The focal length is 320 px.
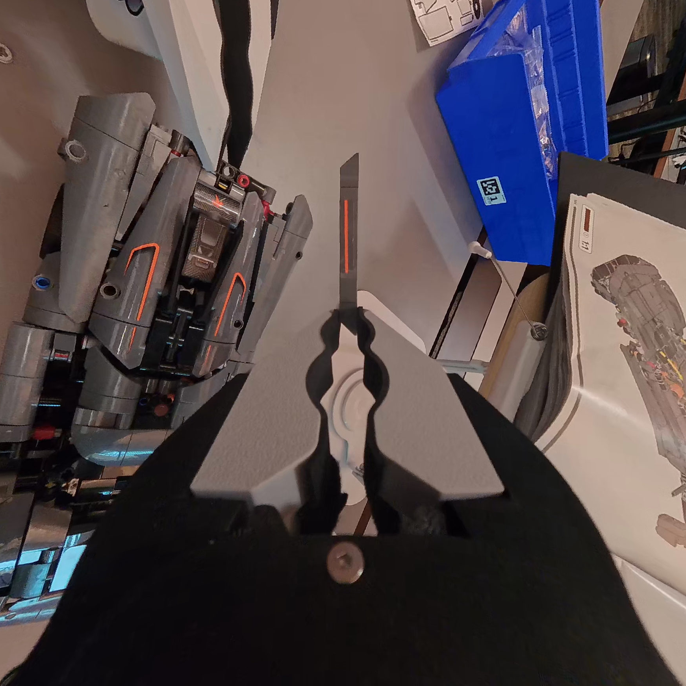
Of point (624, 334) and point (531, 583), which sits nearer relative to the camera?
point (531, 583)

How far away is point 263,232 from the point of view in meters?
0.184

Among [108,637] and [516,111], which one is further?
[516,111]

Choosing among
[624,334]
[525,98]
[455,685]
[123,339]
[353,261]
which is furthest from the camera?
[525,98]

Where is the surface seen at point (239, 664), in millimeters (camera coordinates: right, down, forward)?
(-13, 40, 40)

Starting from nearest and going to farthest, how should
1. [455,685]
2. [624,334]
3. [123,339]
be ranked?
[455,685] → [123,339] → [624,334]

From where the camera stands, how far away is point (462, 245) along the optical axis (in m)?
0.453

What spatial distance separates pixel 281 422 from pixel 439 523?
0.041 m

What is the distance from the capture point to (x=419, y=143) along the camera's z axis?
0.366m

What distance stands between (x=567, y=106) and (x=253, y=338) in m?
0.574

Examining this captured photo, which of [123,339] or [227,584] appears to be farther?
[123,339]

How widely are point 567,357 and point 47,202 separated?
31.3 cm

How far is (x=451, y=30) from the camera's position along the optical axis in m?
0.360

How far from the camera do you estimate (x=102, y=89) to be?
191 mm

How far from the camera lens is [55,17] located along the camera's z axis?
6.86 inches

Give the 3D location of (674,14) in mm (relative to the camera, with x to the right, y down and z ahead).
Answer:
(3288, -3261, 3084)

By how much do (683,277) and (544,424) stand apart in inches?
7.15

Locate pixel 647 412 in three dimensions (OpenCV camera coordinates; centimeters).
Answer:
(17.8, 4.0, 18.3)

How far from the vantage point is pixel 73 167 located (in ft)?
0.476

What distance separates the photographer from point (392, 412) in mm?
81

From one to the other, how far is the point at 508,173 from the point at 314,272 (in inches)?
11.12

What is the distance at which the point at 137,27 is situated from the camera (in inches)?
5.16

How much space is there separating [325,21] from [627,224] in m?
0.301
